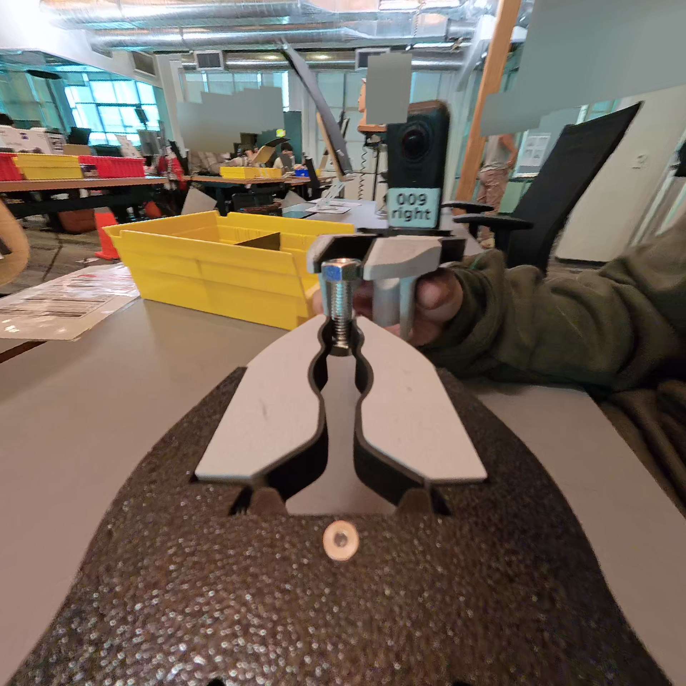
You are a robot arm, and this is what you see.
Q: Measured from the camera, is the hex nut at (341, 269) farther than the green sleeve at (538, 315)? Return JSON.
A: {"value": false}
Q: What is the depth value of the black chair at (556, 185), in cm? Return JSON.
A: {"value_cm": 103.5}
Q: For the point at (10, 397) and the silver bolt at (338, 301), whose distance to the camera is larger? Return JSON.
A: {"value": "point at (10, 397)"}
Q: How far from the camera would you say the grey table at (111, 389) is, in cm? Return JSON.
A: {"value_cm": 26.4}
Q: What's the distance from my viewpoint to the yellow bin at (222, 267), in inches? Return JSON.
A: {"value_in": 13.7}
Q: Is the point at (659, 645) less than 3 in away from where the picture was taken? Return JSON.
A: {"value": false}
